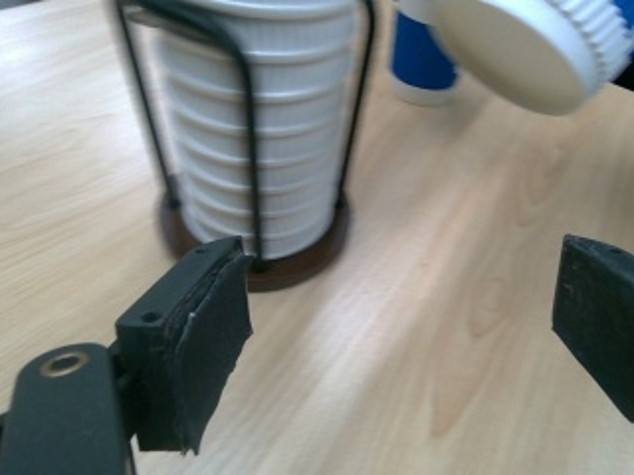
Input: Which is closest to the camera between the spot at 413,149 and the spot at 107,319? Answer in a sentence.
Output: Of the spot at 413,149 and the spot at 107,319, the shallower in depth is the spot at 107,319.
Input: Estimate the distance from the camera to the spot at 395,343. Roughly is fine. Answer in a sentence.
Output: Measured from the camera, the spot at 395,343 is 8 inches away.
Input: Range to the spot at 86,177? Roughly is fine. Answer in a sentence.
Output: The z-distance from the camera to the spot at 86,177 is 11 inches.
Input: What is the distance between the spot at 494,396 and the spot at 107,319, measured point to point? Roughly is fine. Answer in a sentence.
Output: The segment joining the spot at 494,396 and the spot at 107,319 has a length of 7 inches.
Input: What is the depth value of the spot at 430,404? Roughly is fine. Answer in a sentence.
Output: The picture puts the spot at 430,404 at a depth of 7 inches.
Input: Estimate how far from the lens the spot at 4,56 is. Roughly is fine. Answer in a sentence.
Output: From the lens, the spot at 4,56 is about 14 inches away.
Input: Depth to the spot at 494,396, please. Roughly is fine. Answer in a sentence.
Output: From the lens, the spot at 494,396 is about 8 inches away.
Input: What is the Euclidean distance between the spot at 413,149 and the spot at 395,343? Roughly is fine. Answer in a sentence.
Output: In the real scene, the spot at 413,149 and the spot at 395,343 are separated by 7 inches, point to point.
